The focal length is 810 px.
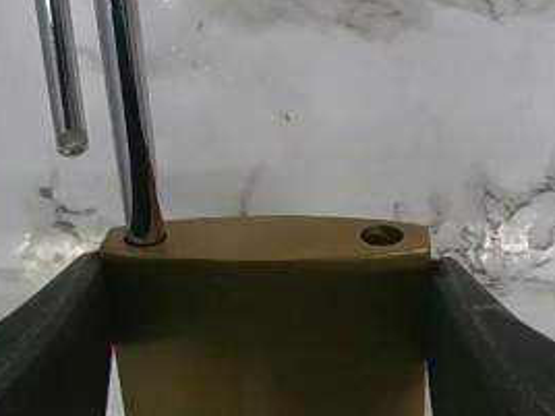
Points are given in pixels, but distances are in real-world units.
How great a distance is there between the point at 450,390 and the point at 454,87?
11.4 centimetres

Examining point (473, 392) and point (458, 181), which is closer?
point (473, 392)

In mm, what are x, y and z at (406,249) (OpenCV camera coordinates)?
(22, 7, 136)

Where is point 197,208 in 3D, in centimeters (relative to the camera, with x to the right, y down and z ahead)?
(-2.1, 0.0, 22.0)

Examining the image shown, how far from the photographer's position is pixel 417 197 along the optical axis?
8.62 inches

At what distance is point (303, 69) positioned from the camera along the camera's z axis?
210 mm

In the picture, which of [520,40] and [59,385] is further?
[520,40]

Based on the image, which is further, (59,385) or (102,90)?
(102,90)

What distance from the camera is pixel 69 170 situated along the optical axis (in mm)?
217

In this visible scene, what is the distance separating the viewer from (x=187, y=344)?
14.4 centimetres

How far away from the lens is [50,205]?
0.721 feet

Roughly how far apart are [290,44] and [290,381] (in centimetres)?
9.7

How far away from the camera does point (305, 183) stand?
218mm

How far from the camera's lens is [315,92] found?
8.32 inches

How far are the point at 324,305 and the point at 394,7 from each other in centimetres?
9.8

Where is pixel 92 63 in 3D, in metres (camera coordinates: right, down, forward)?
(-0.048, -0.037, 0.209)

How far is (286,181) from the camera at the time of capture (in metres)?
0.218

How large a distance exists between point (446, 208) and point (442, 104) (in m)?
0.028

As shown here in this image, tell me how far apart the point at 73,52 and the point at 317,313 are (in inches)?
4.10

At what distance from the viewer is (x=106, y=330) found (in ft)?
0.431

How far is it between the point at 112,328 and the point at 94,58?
9.4cm
